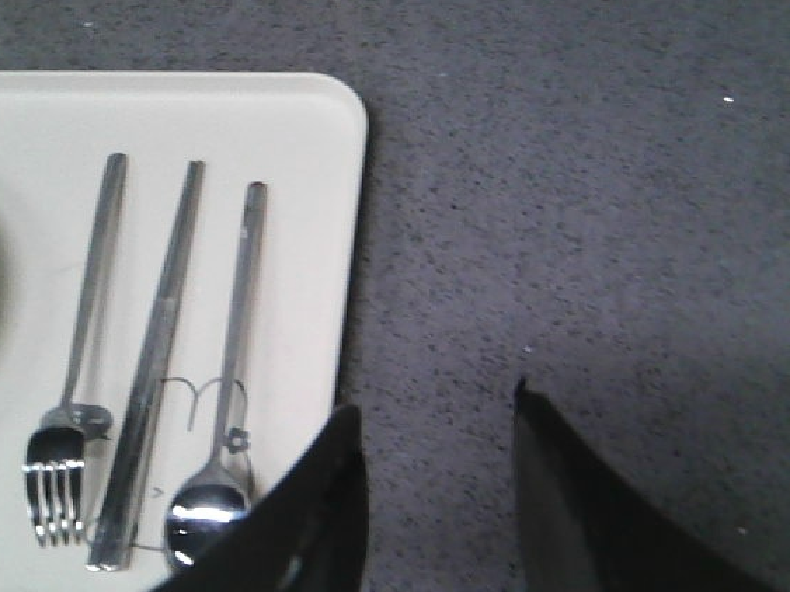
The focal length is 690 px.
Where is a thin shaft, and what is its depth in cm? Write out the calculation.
Position in the image: (114, 173)
Edge pixels: (65, 408), (119, 153)
Apparent span = √((119 − 65)² + (408 − 153)²) = 261 px
Real span ≈ 12.8 cm
Depth = focal length × real span / apparent span = 690 × 12.8 / 261 = 33.8 cm
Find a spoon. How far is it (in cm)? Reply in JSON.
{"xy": [211, 502], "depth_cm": 27.4}
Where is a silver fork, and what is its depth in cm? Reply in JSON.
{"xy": [55, 453], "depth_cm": 28.2}
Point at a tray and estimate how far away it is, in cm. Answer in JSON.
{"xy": [288, 131], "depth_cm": 35.5}
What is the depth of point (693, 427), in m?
0.287
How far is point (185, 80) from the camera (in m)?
0.359
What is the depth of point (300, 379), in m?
0.302
